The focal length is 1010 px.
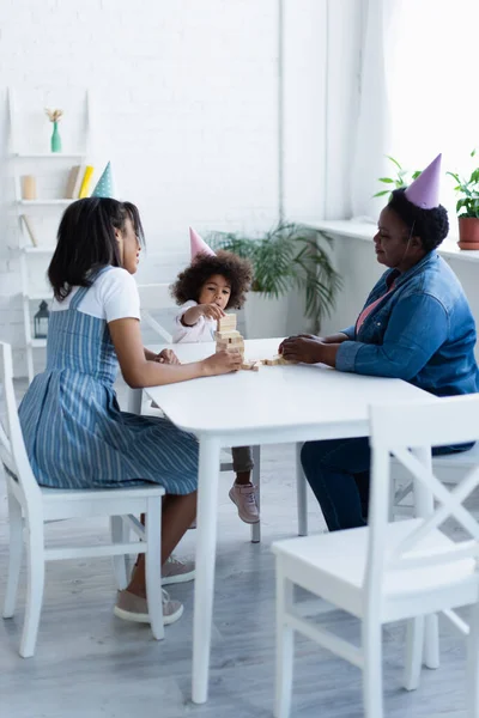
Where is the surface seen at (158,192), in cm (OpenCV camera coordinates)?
(-45, -93, 566)

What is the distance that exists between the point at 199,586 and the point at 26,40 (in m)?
3.98

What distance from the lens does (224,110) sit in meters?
5.68

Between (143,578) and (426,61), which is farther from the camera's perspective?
(426,61)

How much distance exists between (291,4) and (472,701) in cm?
455

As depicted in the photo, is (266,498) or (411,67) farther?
(411,67)

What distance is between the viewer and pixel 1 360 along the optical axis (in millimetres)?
2271

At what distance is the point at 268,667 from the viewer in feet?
7.60

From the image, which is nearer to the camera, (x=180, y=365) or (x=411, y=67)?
(x=180, y=365)

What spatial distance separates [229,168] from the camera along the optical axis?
18.9 ft

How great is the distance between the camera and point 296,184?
589 centimetres

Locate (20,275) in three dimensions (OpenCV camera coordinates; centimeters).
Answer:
(-120, -46, 555)

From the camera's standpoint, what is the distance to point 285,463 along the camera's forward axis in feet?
13.0

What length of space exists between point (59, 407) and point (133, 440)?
0.63ft

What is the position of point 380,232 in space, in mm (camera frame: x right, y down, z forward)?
(376, -338, 2709)

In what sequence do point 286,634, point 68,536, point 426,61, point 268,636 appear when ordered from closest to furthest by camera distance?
point 286,634
point 268,636
point 68,536
point 426,61

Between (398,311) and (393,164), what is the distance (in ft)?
9.97

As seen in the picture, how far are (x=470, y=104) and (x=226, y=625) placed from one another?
9.84ft

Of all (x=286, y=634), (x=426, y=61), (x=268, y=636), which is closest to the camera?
(x=286, y=634)

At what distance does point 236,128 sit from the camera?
225 inches

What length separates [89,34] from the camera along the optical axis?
5.38 m

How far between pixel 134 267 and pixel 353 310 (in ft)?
10.3

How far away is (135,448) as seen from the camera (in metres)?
2.40
